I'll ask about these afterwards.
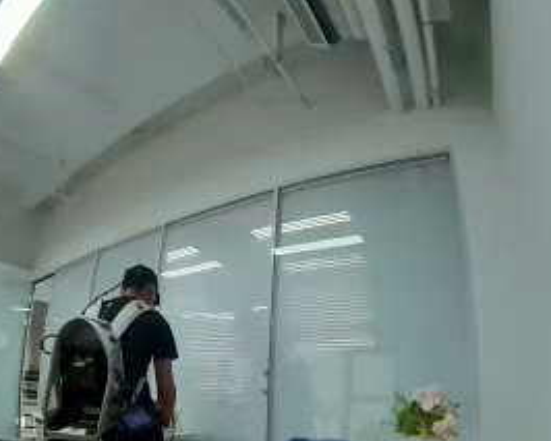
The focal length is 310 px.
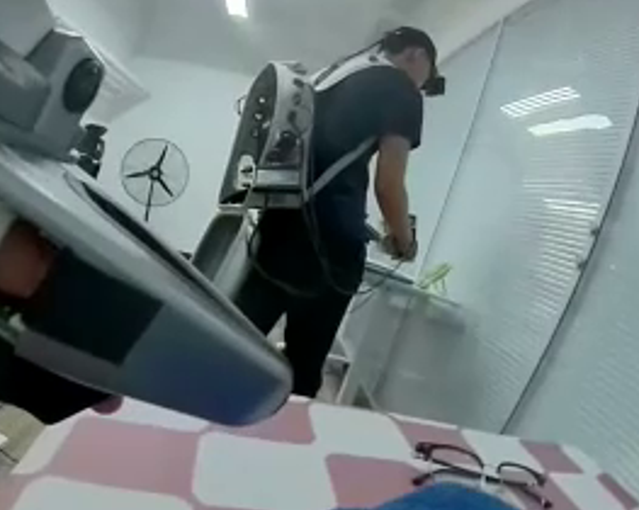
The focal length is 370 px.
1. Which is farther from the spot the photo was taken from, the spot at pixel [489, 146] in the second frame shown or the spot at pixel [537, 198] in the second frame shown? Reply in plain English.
Checking the spot at pixel [489, 146] in the second frame shown against the spot at pixel [537, 198] in the second frame shown, the farther from the camera turns out to be the spot at pixel [489, 146] in the second frame shown.
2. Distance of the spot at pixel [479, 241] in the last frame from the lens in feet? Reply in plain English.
The camera is separated from the spot at pixel [479, 241] in the last frame by 5 feet.
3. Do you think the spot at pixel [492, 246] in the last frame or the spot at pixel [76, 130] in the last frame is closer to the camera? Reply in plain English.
Of the spot at pixel [76, 130] in the last frame and the spot at pixel [492, 246] in the last frame, the one nearer the lens is the spot at pixel [76, 130] in the last frame.
